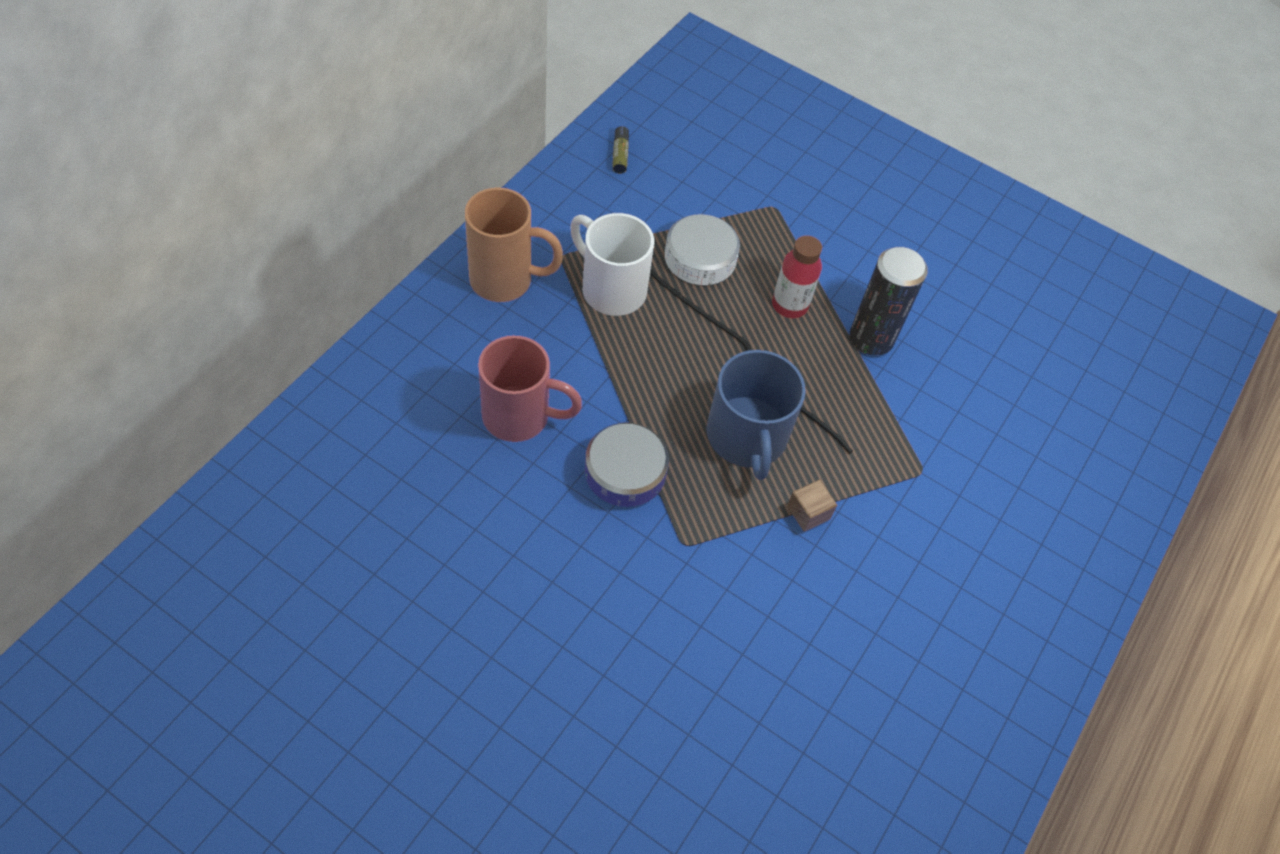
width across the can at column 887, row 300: 5cm.
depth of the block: 115cm.
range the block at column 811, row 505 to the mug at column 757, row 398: 15cm.
